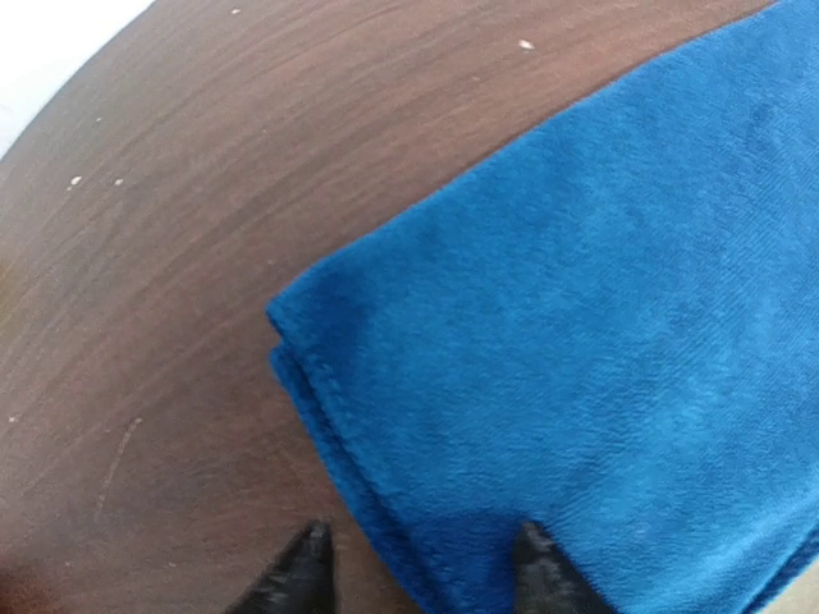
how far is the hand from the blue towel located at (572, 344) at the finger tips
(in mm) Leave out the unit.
60
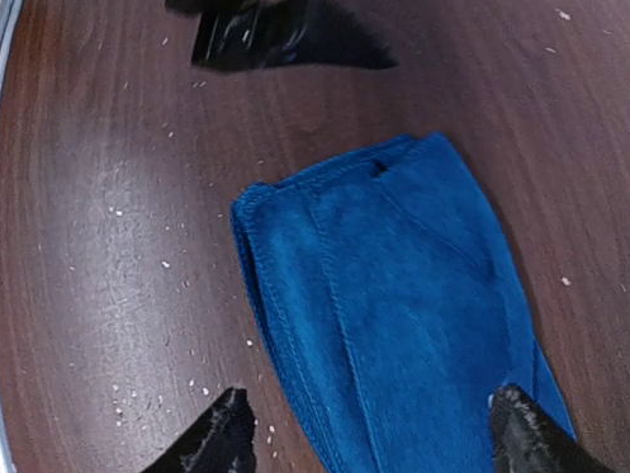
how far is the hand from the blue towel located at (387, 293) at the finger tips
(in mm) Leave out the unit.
154
